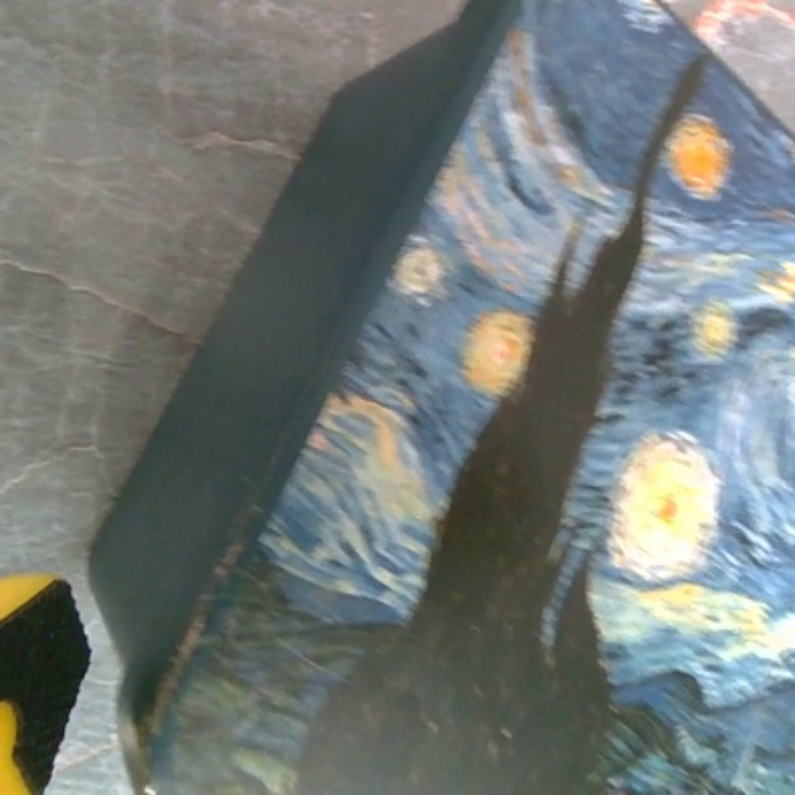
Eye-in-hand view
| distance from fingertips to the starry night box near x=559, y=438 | 2.9 cm |
